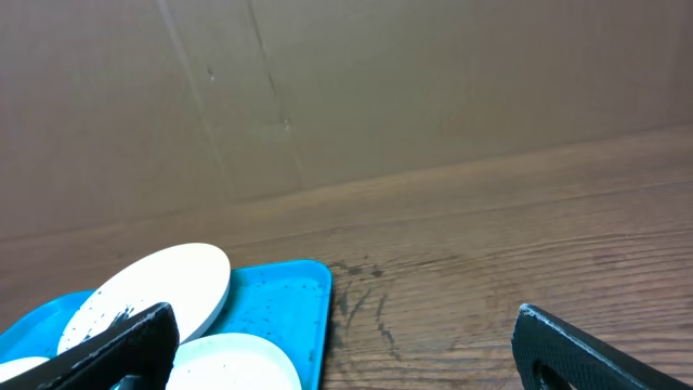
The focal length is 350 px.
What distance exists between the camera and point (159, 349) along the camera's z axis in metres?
0.087

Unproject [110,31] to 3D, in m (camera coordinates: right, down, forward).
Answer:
(-0.377, -0.262, 0.564)

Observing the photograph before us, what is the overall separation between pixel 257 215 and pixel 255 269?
187 mm

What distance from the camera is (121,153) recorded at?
0.660m

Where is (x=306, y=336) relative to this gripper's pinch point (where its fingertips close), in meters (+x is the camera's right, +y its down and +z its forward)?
(-0.034, 0.099, 0.235)

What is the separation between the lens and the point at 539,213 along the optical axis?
0.417m

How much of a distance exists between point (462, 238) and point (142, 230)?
576mm

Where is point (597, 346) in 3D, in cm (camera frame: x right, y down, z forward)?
(5.0, 3.0, 6.8)

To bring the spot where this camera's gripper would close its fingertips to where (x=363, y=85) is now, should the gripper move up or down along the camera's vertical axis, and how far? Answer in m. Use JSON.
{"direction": "up", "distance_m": 0.207}

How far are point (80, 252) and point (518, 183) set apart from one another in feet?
2.455

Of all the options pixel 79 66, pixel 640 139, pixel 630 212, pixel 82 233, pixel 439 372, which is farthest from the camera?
pixel 82 233

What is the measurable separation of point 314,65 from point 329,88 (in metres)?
0.042

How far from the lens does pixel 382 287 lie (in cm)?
37.0

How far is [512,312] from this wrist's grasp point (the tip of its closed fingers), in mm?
263

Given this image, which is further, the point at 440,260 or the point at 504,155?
the point at 504,155

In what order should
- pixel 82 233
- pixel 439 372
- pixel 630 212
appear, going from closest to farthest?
pixel 439 372 < pixel 630 212 < pixel 82 233

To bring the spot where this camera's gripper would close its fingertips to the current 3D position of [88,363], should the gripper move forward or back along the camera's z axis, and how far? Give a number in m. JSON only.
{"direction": "back", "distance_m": 0.031}

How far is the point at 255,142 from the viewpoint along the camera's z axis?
2.041 ft

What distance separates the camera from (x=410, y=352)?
29.2 centimetres

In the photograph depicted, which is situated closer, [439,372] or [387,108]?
[439,372]

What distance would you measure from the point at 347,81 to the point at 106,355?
53.7 cm

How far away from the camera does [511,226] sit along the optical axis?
0.409 meters

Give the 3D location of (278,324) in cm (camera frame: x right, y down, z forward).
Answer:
(-6.5, 13.1, 35.1)

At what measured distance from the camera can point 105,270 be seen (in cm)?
55.0

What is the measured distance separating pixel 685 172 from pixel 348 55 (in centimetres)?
46.4

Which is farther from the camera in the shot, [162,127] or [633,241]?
[162,127]

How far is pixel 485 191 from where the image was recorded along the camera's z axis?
493 mm
